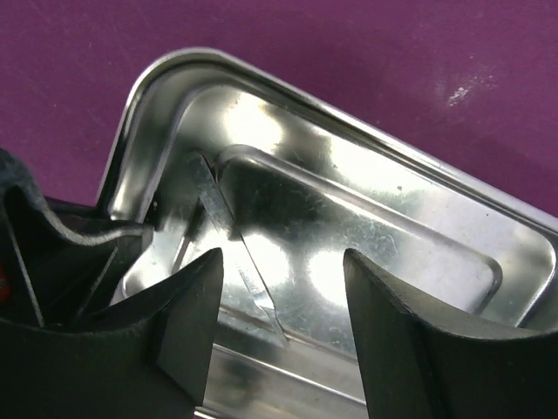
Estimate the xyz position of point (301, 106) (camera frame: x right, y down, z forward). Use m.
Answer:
(0.006, -0.046, 0.147)

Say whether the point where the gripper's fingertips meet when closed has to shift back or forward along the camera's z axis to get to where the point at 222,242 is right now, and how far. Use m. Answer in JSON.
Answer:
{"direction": "forward", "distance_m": 0.039}

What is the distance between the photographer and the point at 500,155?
0.183 metres

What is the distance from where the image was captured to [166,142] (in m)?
0.166

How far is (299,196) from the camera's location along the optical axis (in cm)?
18.2

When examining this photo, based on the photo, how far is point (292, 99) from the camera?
0.458ft

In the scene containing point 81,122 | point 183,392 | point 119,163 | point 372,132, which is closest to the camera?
point 183,392

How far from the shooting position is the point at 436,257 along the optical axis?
191 mm

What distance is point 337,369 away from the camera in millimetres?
220

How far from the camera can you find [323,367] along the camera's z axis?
0.220m

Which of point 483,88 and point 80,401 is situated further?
point 483,88

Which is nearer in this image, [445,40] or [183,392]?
[183,392]

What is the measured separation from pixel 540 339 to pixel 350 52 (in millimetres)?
166

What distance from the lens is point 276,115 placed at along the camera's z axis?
164mm

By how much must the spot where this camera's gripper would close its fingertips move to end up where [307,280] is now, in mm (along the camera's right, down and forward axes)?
(14, 20, 49)

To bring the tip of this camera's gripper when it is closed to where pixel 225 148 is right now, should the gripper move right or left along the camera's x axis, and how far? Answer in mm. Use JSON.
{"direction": "left", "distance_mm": 29}

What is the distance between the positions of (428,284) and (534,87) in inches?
4.54

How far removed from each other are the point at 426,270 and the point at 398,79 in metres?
0.105

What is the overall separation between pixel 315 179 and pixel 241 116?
0.048 meters

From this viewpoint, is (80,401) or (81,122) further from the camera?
(81,122)

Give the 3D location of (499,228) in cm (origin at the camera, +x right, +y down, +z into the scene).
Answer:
(11.5, 0.7, 18.3)

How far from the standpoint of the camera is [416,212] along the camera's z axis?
0.180 m

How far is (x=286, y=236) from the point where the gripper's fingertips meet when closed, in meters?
0.041

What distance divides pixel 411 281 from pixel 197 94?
0.151 meters

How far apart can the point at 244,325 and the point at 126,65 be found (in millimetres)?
165

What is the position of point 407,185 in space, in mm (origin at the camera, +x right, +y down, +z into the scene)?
(62, -15, 175)

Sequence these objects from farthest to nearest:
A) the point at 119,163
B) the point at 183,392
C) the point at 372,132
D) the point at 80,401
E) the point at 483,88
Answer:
the point at 483,88, the point at 372,132, the point at 119,163, the point at 183,392, the point at 80,401
